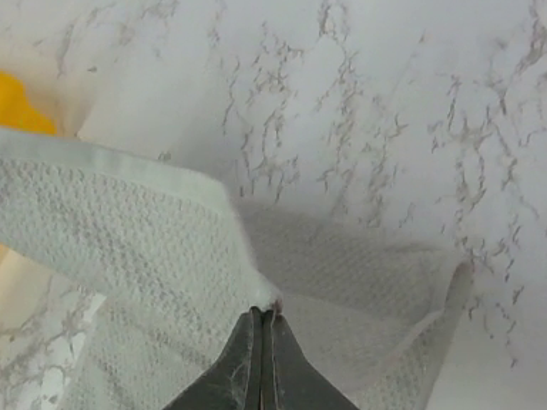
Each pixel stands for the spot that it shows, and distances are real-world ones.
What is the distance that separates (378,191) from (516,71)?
10.4 centimetres

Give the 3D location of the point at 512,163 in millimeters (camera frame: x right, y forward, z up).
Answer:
(129, 304, 22)

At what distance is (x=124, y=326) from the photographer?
14.82 inches

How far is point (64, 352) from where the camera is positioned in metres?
0.394

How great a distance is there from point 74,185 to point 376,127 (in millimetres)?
190

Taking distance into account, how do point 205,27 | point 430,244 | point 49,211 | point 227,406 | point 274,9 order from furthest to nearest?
point 205,27 → point 274,9 → point 430,244 → point 49,211 → point 227,406

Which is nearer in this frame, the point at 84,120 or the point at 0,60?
the point at 84,120

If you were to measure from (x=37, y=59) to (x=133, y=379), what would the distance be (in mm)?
371

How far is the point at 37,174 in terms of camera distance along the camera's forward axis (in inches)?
9.92

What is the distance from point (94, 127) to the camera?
0.484m

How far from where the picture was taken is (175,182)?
0.231 metres

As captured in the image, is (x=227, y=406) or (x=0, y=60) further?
(x=0, y=60)

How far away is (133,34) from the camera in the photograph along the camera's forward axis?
51.4cm

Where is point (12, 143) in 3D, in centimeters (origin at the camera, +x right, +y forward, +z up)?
(-11.9, 25.4, 2.8)

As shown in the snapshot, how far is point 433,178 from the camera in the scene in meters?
0.321

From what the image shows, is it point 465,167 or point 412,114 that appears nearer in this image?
point 465,167

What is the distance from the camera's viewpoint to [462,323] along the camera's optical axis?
0.915 feet

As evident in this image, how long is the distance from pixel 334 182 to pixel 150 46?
24.0cm

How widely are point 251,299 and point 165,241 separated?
90mm

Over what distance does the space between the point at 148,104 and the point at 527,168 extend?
0.296 metres

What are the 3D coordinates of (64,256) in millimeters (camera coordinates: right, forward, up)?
(-95, 252, -24)

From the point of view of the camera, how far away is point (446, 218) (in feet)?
1.008

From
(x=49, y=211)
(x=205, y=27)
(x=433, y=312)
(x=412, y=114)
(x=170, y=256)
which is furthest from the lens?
(x=205, y=27)
